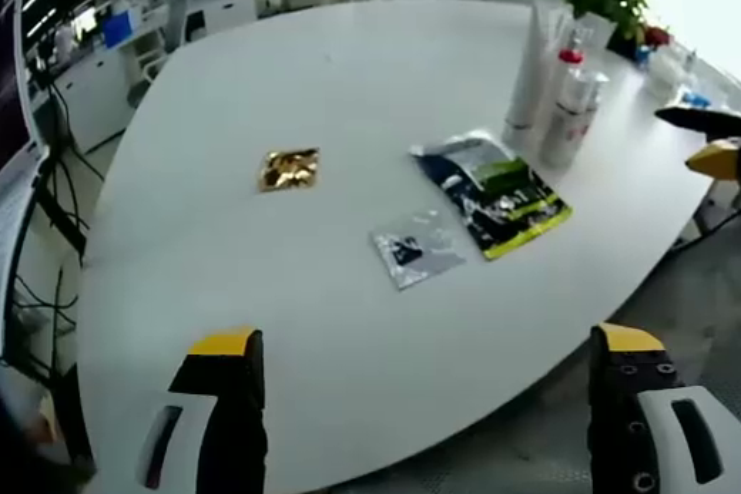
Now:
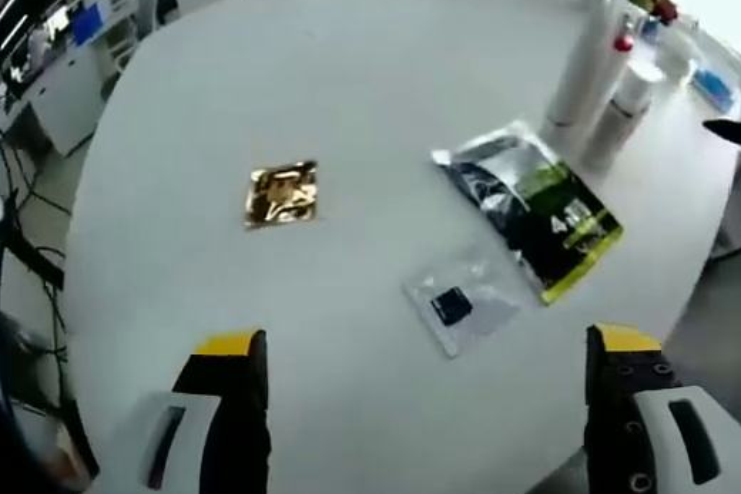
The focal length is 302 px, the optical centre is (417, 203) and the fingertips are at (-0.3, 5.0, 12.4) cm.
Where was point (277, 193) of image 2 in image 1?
[286, 168]
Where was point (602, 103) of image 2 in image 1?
[554, 108]
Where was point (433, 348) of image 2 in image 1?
[389, 282]
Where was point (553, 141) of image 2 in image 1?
[513, 142]
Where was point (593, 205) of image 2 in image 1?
[544, 191]
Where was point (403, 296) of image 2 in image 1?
[371, 244]
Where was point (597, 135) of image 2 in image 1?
[548, 134]
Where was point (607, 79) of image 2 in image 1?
[557, 87]
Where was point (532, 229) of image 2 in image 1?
[483, 204]
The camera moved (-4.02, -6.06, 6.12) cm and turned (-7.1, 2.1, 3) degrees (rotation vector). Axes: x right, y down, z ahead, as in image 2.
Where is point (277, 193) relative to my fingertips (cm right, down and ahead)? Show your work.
Same point in image 1: (286, 168)
Lens distortion: small
With the camera's turn undone = (286, 168) rotated by (7.1, -2.1, -3) degrees = (267, 136)
Parallax in y = 136 - 193 = -57 px
Pixels from centre = 136 - 203 = -67 px
Depth = (focal length * move down - pixels from centre * move ahead) / parallax = (302 * (-6.06) - (-67) * 6.12) / (-57) = (-1830.12 - (-410.04)) / (-57) = -1420.08 / (-57) = 24.9 cm
Right of the camera ≈ -12.5 cm
Down from the camera ≈ -0.8 cm
Offset = (right, down, depth) - fingertips = (-12.5, -0.8, 24.9) - (-0.3, 5.0, 12.4) = (-12.2, -5.8, 12.5) cm
If I closed now, would that point be between the fingertips? no
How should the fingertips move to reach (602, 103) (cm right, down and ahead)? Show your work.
Same point in image 1: (554, 108)
Lens distortion: too large to triangulate
Estimated depth ≈ 24.7 cm
Right of the camera ≈ 18.3 cm
Down from the camera ≈ -9.9 cm
Offset = (right, down, depth) - fingertips = (18.3, -9.9, 24.7) - (-0.3, 5.0, 12.4) = (18.6, -14.9, 12.3) cm
If I closed now, would that point be between the fingertips? no
